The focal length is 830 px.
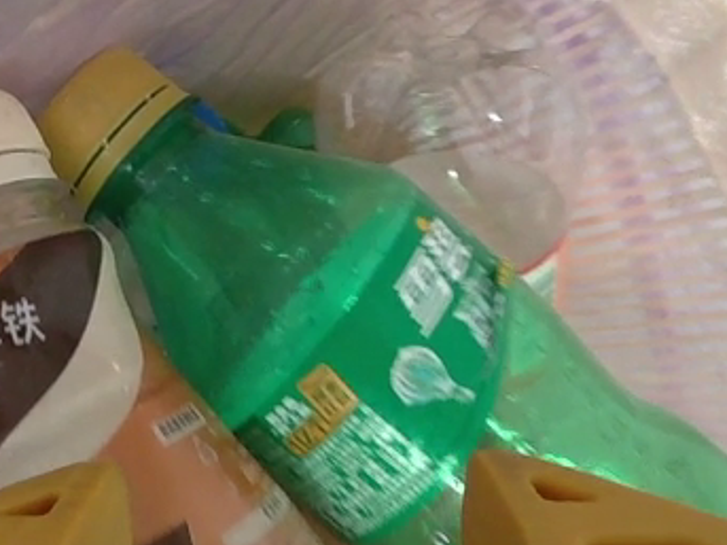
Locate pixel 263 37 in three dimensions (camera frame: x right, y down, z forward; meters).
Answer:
(-0.021, -0.050, 0.173)

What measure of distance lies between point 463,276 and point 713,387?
110 millimetres

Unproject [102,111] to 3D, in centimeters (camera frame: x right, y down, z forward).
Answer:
(-4.7, -2.9, 14.2)

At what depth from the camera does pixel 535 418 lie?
5.91 inches

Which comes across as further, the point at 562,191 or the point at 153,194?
the point at 562,191

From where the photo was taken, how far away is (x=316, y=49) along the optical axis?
0.18 metres

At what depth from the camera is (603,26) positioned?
185mm

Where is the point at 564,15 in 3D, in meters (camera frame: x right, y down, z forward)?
(0.044, -0.057, 0.182)

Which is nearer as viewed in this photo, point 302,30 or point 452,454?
point 452,454

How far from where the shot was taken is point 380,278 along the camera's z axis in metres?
0.14

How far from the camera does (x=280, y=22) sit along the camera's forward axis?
0.552ft

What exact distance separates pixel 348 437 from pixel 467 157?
0.239 ft

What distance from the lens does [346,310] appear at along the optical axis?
0.14 meters

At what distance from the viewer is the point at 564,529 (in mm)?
77

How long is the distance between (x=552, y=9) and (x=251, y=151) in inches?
3.01

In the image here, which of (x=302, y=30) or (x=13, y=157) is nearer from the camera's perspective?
(x=13, y=157)

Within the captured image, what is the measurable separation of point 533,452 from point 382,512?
0.03 meters

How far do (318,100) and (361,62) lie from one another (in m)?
0.01

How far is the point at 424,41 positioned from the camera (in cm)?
17.9

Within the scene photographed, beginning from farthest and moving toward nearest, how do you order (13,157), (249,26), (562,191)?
(562,191) > (249,26) > (13,157)

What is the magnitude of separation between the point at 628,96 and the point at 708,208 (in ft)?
0.11

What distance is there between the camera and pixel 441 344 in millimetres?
141

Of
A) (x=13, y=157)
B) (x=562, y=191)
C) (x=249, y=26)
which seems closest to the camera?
(x=13, y=157)
